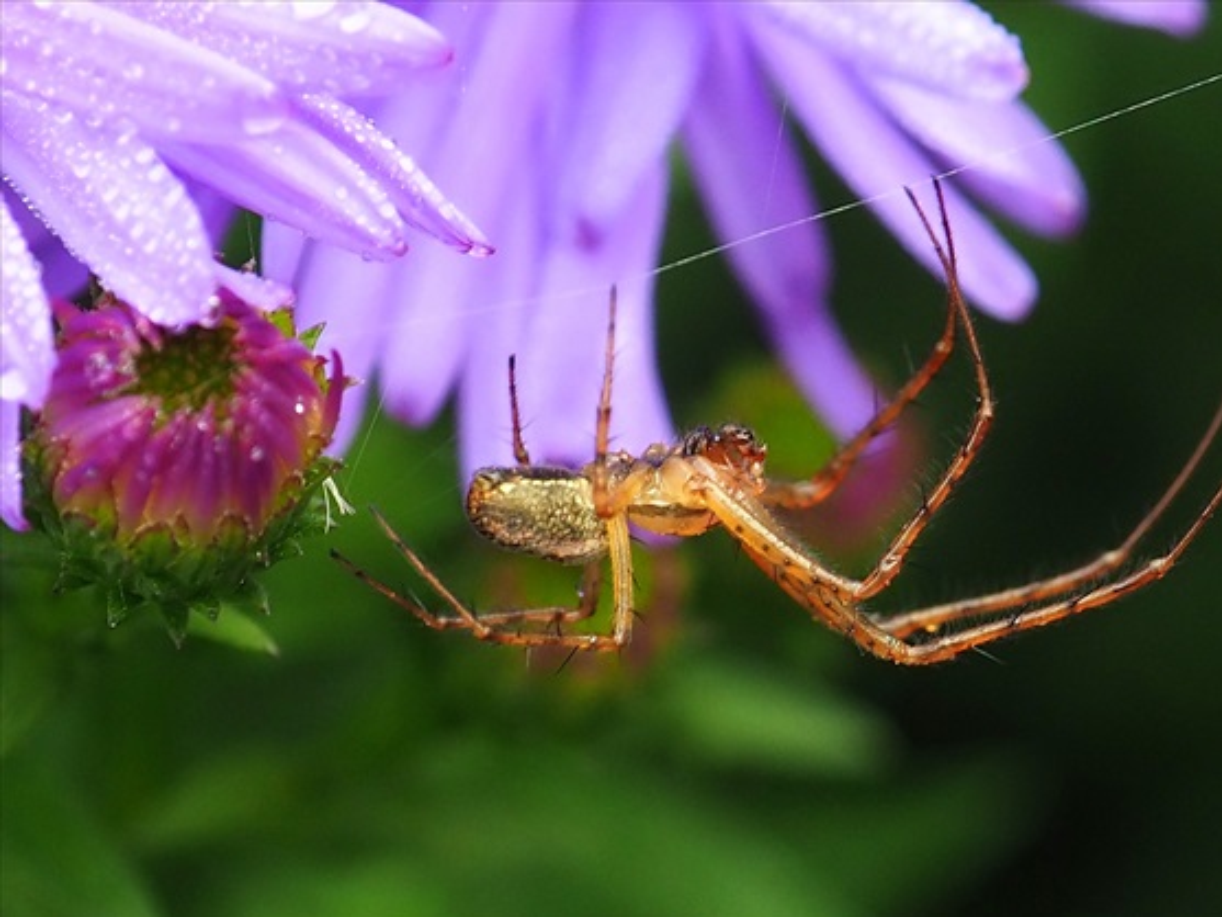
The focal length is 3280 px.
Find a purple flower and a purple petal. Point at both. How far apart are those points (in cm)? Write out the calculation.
Purple flower: at (178, 446), depth ≈ 8.8 cm
Purple petal: at (786, 253), depth ≈ 10.9 cm
Difference in the image plane ≈ 1.8 cm
Depth difference = 10.9 - 8.8 = 2.1 cm
Distance = √(difference in the image plane² + depth difference²) = √(1.8² + 2.1²) = 2.8 cm
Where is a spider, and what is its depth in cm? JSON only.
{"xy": [747, 512], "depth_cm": 10.5}
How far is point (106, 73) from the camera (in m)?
0.08
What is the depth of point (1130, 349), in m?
0.14
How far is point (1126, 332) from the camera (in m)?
0.14
